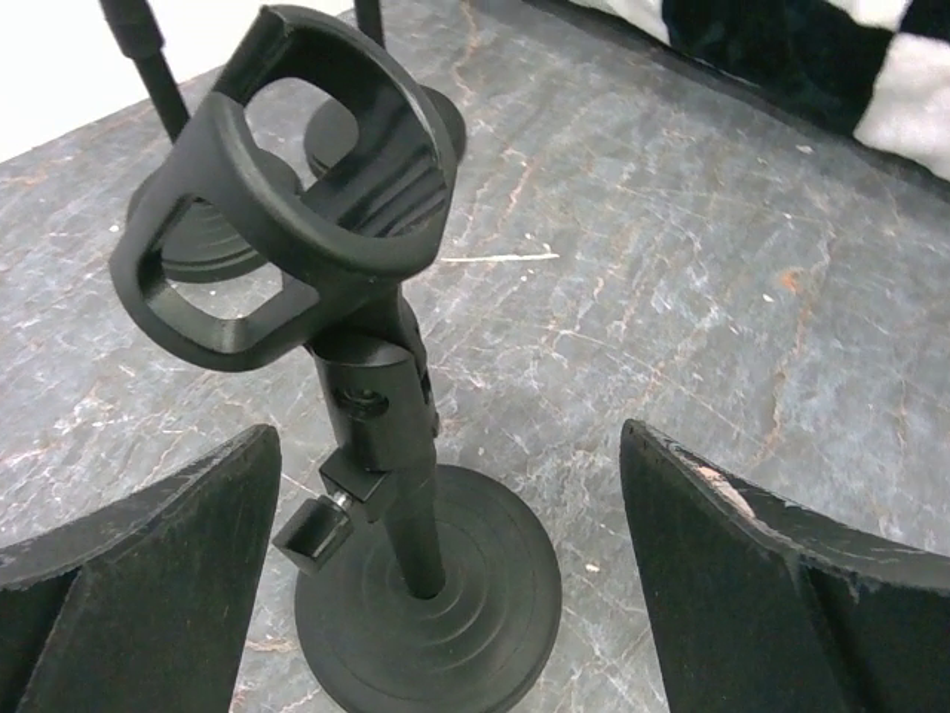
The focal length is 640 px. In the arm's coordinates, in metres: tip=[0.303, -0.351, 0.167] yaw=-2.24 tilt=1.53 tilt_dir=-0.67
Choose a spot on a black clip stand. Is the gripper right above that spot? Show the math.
Black clip stand: at (426, 602)
Spot straight below the gripper: (448, 438)
Gap right in the picture ≈ -0.016 m
Gap up in the picture ≈ 0.006 m (measured in the arm's xy plane; from this camera angle, the point appears below the landing spot)
Picture right, in the arm's axes = (cos(yaw), sin(yaw)) = (cos(-2.24), sin(-2.24)) = (-0.620, -0.784)
Picture up, in the arm's axes = (-sin(yaw), cos(yaw)) = (0.784, -0.620)
Move = gap right · picture right + gap up · picture up = -0.016 · (-0.620, -0.784) + 0.006 · (0.784, -0.620) = (0.015, 0.009) m
Target = tip + move = (0.303, -0.351) + (0.015, 0.009) = (0.318, -0.342) m
Distance to move = √(0.015² + 0.009²) = 0.017 m
Lined up (within 0.02 m)? 0.017 < 0.02, so yes
